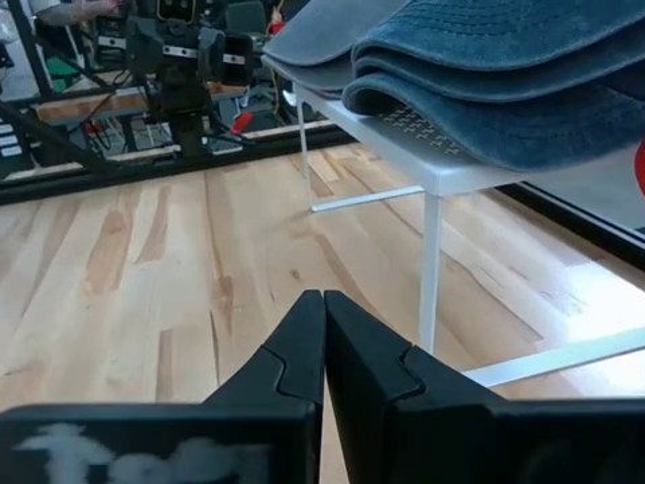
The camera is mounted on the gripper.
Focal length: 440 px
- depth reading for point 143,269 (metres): 0.459
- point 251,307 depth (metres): 0.383
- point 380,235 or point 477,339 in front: point 477,339
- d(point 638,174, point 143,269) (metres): 0.425
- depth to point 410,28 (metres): 0.202
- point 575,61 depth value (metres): 0.191
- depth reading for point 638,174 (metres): 0.201
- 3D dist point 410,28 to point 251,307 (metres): 0.259
